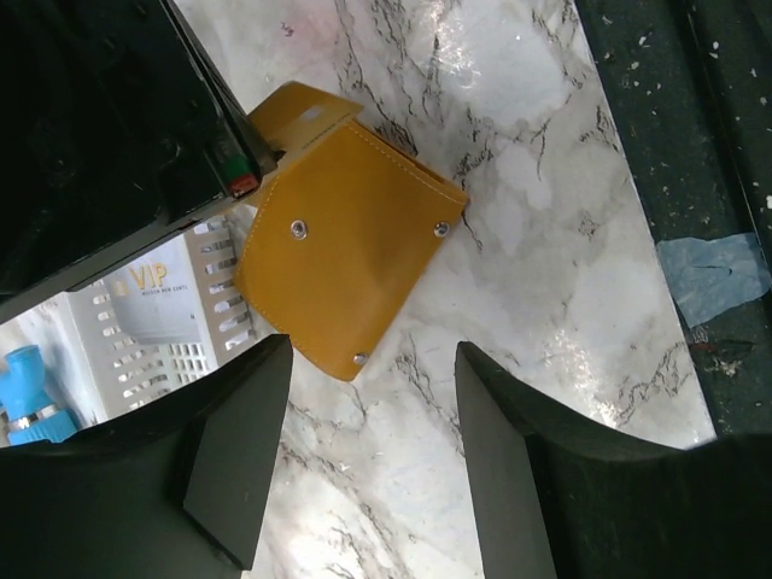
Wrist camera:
Q1. Camera view: the card holder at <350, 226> left or right of the gripper?
A1. Left

Q2. Give me the side offset to the white basket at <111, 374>, measured from the fingertips. (Unit: inches)
A2. Left 6.1 in

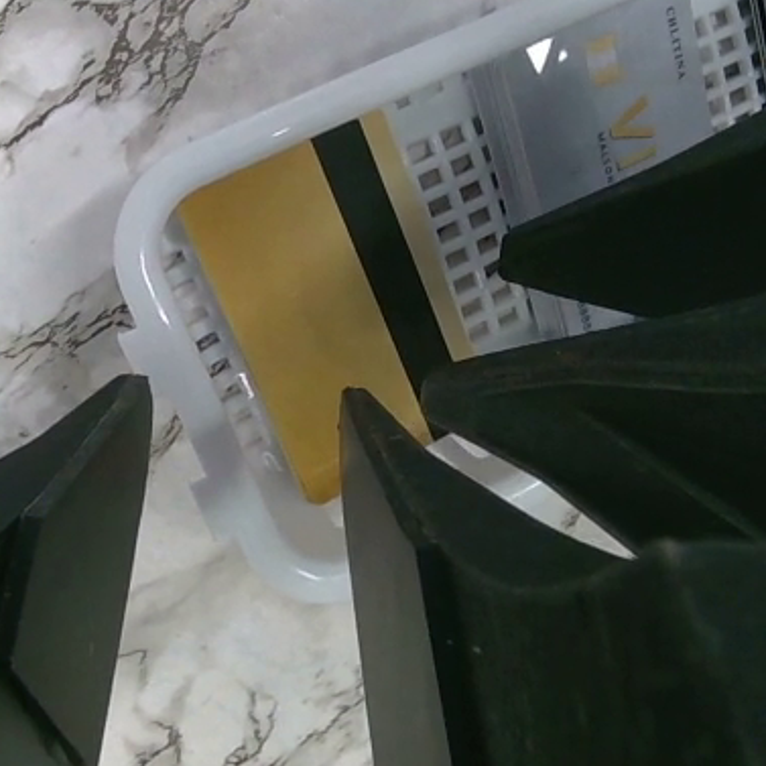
Q3. Camera view: the white basket at <177, 344> left or right of the gripper?
A3. Left

